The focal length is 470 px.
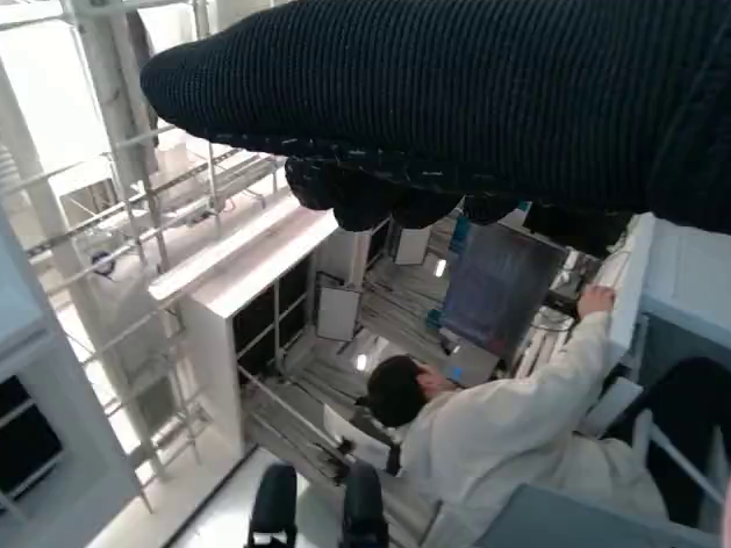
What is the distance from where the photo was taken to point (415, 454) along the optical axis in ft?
3.445

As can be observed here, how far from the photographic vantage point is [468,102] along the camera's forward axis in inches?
2.45

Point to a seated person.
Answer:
(502, 430)

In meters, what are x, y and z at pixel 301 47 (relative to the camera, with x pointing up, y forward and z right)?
(0.034, 0.069, -0.010)

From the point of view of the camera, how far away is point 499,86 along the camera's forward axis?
60 millimetres

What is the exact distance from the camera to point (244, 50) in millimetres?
73

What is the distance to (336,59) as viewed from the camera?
0.067 metres

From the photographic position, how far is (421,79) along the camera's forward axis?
6.4cm

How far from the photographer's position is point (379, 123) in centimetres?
6.8

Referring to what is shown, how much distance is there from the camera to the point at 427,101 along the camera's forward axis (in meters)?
0.064

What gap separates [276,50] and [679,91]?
2.12 inches

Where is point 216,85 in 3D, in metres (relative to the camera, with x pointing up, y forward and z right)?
(0.031, 0.076, -0.024)

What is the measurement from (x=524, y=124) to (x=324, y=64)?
30 mm
